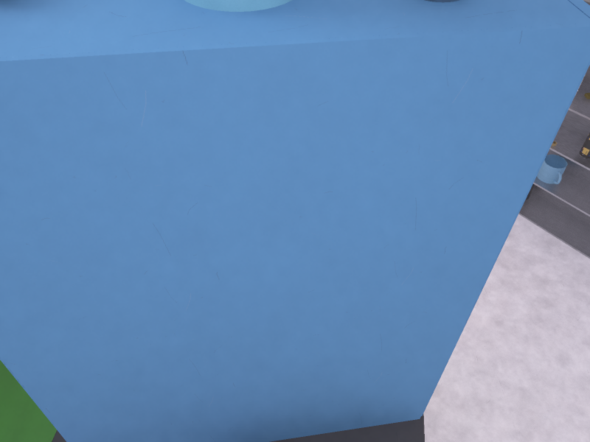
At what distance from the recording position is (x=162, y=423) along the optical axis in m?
0.62

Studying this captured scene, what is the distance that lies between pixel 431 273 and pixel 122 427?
1.339ft

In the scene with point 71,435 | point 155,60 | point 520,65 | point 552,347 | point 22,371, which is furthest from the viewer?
point 552,347

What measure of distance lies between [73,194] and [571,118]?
6.997 ft

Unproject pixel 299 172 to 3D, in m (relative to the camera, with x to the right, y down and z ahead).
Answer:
(0.003, -0.034, 0.360)

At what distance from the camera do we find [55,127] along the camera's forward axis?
304mm

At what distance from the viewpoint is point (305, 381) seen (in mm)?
596

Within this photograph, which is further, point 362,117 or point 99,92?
point 362,117

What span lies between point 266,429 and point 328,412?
0.280 ft

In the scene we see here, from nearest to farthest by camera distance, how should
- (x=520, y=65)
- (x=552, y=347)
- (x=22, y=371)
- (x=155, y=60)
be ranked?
1. (x=155, y=60)
2. (x=520, y=65)
3. (x=22, y=371)
4. (x=552, y=347)

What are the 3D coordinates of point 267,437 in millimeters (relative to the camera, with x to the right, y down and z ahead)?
(-38, 295, 698)

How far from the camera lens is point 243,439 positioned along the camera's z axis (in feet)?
2.27

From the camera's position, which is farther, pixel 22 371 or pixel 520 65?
pixel 22 371

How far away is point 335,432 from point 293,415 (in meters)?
0.10

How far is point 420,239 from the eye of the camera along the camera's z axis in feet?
1.43

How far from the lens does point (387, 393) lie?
0.65 meters

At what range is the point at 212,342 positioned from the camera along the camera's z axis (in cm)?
50.3

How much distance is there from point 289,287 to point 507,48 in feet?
0.84

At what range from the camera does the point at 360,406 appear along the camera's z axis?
0.67 m

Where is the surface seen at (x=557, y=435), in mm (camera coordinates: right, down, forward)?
(809, 659, 1576)

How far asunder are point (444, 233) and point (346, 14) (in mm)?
206

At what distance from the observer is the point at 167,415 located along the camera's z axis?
0.60 m

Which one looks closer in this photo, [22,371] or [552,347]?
[22,371]
